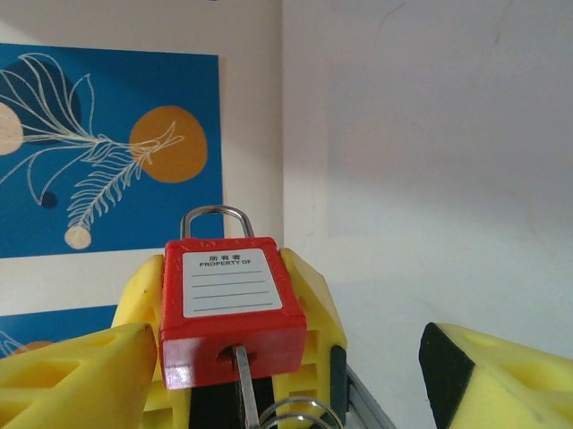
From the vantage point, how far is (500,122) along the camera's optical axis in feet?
0.716

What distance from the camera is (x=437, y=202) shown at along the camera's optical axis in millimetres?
281

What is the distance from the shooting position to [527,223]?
0.669 ft

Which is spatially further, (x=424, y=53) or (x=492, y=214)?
(x=424, y=53)

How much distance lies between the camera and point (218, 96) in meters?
0.749

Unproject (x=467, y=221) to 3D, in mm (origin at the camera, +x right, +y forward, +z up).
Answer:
(131, 250, -5)

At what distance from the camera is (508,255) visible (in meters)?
0.218

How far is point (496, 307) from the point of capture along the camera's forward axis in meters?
0.229

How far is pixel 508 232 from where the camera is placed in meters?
0.217

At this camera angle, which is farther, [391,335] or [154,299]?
[391,335]

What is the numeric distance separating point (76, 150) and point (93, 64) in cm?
17.3

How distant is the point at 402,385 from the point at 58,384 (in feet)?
1.144

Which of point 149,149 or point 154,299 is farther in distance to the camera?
point 149,149

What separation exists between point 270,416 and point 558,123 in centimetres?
20.1

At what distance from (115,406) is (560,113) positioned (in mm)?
231

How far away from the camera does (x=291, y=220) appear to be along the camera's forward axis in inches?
28.38

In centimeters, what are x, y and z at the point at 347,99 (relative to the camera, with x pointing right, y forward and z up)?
(7.8, 43.4, 14.2)

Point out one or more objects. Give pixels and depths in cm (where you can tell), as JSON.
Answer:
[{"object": "key", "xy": [243, 385]}, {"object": "padlock", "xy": [231, 305], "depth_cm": 9.6}]
